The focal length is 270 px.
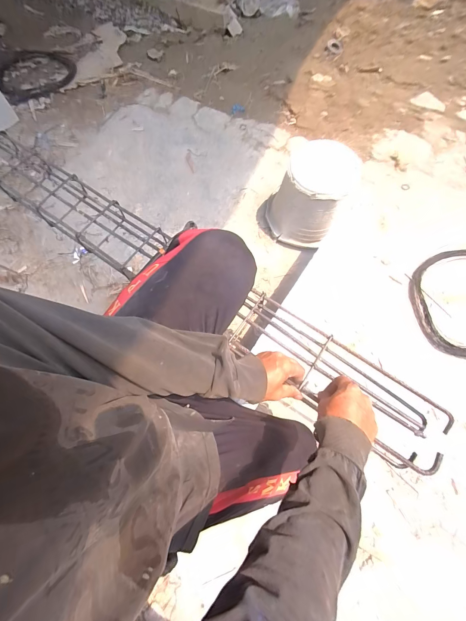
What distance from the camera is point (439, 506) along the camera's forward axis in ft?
2.186

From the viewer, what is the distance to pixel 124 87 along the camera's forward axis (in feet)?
4.134

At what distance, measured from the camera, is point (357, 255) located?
911mm

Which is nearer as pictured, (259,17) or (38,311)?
(38,311)

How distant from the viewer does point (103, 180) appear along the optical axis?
1.055 m

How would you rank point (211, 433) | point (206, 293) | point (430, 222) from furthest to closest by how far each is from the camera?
point (430, 222)
point (211, 433)
point (206, 293)

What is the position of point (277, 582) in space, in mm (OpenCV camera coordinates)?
(40, 242, 241)

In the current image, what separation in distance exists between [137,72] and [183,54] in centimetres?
26.5

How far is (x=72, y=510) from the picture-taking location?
17.8 cm

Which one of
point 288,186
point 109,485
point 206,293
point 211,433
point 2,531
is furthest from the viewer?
point 288,186

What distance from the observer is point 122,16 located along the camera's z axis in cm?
148.9

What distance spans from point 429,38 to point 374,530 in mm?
2309

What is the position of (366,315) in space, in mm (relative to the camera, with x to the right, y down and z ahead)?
(430, 17, 873)

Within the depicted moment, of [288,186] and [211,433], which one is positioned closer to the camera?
[211,433]

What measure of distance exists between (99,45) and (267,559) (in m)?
2.167

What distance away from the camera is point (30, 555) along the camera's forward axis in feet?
0.476

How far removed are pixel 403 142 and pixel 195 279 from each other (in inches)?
50.44

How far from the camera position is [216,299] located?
15.33 inches

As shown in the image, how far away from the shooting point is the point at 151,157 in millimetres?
1086

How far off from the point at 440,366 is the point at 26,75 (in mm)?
2240

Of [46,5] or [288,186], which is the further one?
[46,5]

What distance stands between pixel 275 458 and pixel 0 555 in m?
0.443

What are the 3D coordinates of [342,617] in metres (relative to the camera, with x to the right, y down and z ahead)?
(0.245, 0.687, 0.606)
